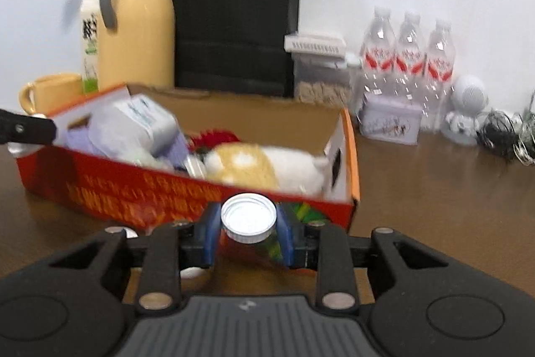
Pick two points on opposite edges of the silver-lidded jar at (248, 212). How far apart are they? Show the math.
Physical span ≈ 2.2 cm
Edges: (247, 193), (250, 244)
Span in the image = √((250 - 247)² + (244 - 193)²) = 51 px
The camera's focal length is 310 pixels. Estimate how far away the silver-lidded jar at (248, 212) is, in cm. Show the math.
Depth = focal length × physical span / span in the image = 310 × 2.2 / 51 = 13.4 cm
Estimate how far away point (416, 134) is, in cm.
47.8
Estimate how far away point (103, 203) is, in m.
0.240
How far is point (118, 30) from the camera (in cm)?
43.7
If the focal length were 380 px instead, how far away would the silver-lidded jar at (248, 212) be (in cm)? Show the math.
Depth = focal length × physical span / span in the image = 380 × 2.2 / 51 = 16.4 cm
